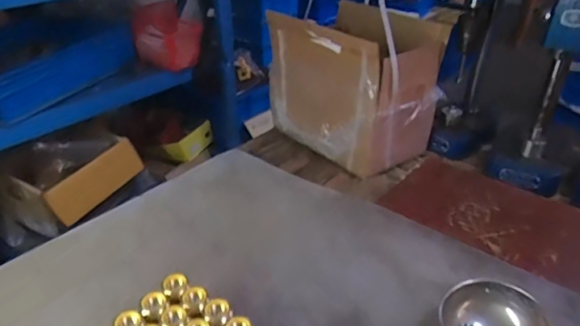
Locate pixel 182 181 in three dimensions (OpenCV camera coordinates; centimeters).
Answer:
(-17.5, 3.1, 75.5)

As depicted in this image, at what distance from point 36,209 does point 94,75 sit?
0.386 meters

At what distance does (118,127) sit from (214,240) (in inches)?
49.30

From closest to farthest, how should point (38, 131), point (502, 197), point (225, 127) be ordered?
point (502, 197), point (38, 131), point (225, 127)

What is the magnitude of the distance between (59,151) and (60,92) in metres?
0.157

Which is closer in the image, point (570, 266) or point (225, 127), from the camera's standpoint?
point (570, 266)

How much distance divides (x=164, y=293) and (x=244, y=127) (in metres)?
1.224

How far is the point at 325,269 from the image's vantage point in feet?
1.943

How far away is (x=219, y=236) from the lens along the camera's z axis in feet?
2.162

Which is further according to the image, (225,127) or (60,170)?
(225,127)

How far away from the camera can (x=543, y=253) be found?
63.5cm

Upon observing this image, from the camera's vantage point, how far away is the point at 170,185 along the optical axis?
0.747m

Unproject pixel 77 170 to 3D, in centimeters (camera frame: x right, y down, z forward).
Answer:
(-57.3, 2.2, 125.7)

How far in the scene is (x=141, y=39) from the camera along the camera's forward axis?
1345 millimetres

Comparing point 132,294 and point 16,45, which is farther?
point 16,45

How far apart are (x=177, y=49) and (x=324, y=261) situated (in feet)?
2.949

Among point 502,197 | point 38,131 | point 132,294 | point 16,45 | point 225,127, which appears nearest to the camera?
point 132,294

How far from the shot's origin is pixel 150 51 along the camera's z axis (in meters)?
1.331

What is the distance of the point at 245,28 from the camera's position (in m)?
1.854

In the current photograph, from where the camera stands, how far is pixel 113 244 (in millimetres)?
630

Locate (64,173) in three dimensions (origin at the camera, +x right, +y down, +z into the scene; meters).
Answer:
(-0.601, 0.028, 1.237)

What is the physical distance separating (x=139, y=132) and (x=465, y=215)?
4.540ft

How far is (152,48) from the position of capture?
1.328 meters
